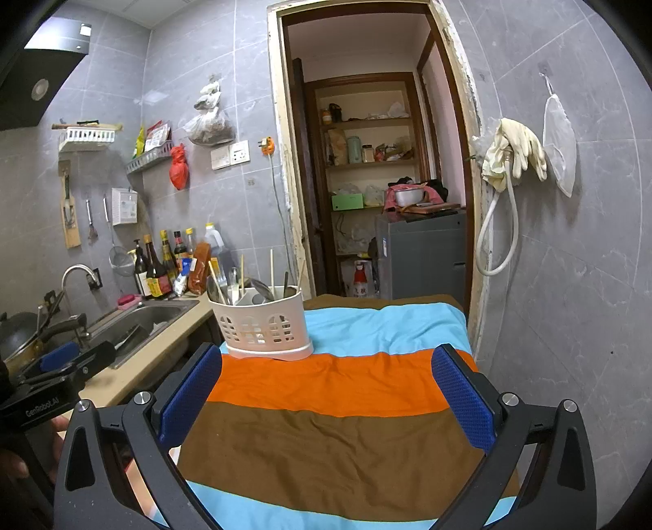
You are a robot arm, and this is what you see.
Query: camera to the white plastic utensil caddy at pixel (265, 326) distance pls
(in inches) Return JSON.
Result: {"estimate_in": 16.7}
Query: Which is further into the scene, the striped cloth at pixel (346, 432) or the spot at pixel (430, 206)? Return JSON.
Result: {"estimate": "spot at pixel (430, 206)"}
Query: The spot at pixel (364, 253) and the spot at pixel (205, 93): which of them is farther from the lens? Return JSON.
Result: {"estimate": "spot at pixel (364, 253)"}
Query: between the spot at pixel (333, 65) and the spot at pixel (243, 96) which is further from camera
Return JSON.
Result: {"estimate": "spot at pixel (333, 65)"}
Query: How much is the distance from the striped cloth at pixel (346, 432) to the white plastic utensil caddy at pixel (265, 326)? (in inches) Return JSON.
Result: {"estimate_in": 9.0}
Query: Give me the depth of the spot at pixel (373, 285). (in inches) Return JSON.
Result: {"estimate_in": 75.1}
